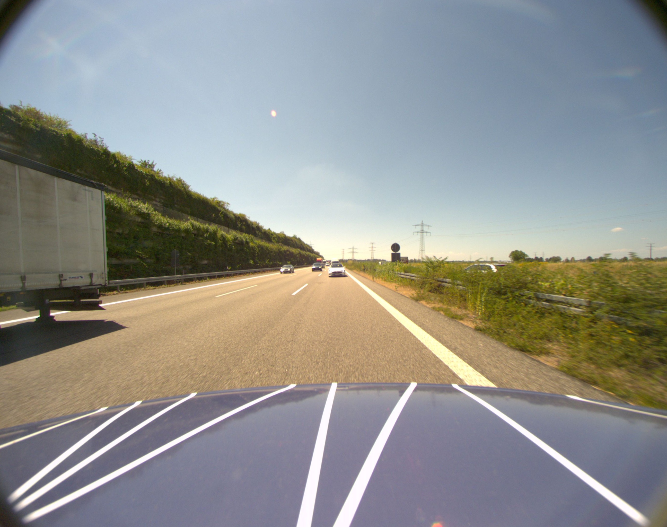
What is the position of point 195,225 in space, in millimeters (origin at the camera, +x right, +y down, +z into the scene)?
(-16585, -4871, 27925)

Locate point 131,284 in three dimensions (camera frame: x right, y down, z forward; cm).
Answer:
(-1299, 120, 1496)

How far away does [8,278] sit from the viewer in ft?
16.0

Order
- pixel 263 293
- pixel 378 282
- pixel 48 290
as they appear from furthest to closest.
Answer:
1. pixel 378 282
2. pixel 263 293
3. pixel 48 290

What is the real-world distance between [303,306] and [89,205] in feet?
22.9

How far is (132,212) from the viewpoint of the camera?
63.7ft

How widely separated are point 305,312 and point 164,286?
16.4 m

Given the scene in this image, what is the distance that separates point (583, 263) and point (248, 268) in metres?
46.9

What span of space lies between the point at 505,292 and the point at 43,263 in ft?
36.9

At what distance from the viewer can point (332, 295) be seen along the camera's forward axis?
11868 millimetres

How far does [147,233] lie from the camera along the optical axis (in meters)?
20.8

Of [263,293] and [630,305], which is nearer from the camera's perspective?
[630,305]

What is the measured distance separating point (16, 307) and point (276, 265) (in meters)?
56.0

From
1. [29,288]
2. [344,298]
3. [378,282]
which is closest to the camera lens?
[29,288]

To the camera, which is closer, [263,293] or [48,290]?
[48,290]

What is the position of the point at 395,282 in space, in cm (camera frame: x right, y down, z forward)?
(440, 119, 1706)

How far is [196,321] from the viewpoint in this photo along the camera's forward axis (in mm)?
7039

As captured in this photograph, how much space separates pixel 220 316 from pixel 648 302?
9.37 m

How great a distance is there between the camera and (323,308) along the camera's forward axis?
861 cm

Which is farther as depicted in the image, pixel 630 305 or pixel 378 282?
pixel 378 282

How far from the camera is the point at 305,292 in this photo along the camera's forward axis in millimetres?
13286

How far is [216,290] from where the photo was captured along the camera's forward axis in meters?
15.5

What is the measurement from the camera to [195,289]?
1665cm
